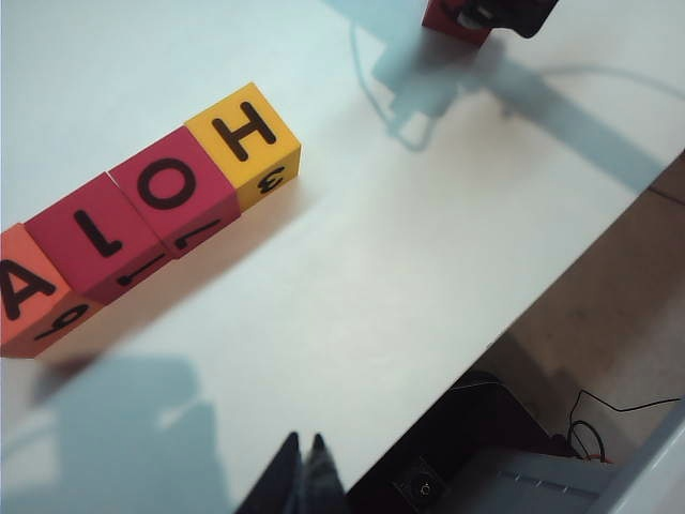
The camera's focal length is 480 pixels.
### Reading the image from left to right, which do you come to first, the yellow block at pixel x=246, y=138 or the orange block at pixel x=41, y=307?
the orange block

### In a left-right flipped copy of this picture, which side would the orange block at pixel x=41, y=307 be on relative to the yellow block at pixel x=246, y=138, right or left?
right

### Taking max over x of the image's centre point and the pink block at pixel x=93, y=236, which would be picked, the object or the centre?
the centre

